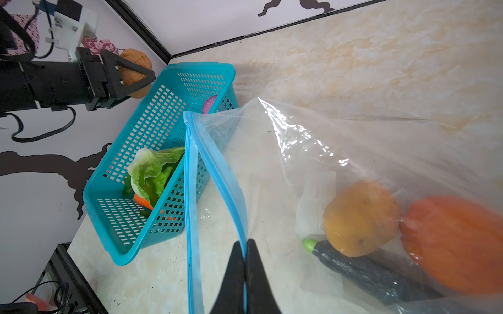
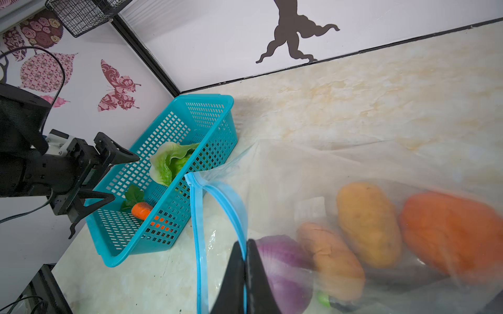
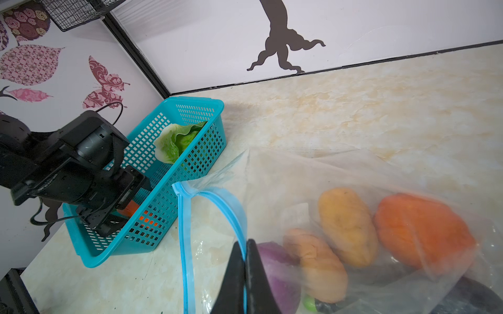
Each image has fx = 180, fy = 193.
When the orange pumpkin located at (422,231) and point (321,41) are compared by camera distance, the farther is point (321,41).
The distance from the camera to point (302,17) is 18.4 in.
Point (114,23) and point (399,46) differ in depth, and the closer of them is point (399,46).
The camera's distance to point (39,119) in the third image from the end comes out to 19.4 in.
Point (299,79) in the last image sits 20.2 in from the camera.
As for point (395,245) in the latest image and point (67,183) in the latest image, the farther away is point (67,183) in the latest image.
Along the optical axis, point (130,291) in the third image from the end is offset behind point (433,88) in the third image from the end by 3.9 in.
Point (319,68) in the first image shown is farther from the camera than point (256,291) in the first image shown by 11.6 in.
